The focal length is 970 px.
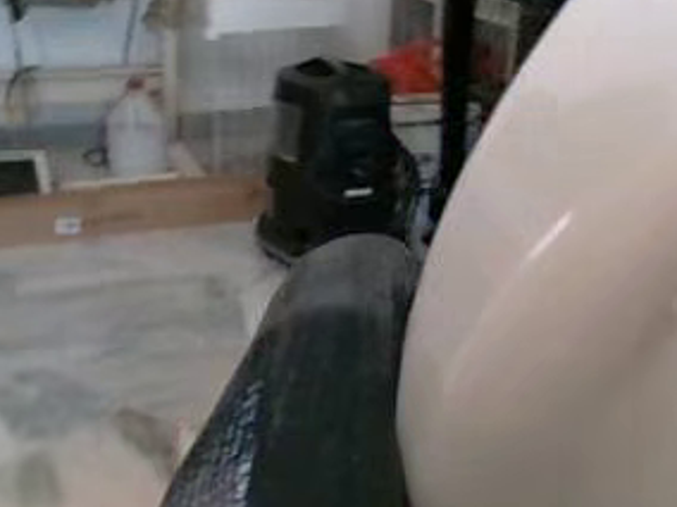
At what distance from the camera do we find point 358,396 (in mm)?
68

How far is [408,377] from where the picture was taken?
0.204 ft

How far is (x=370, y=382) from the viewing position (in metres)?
0.069

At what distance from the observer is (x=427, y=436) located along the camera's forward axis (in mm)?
60

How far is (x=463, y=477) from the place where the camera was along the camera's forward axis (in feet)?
0.191
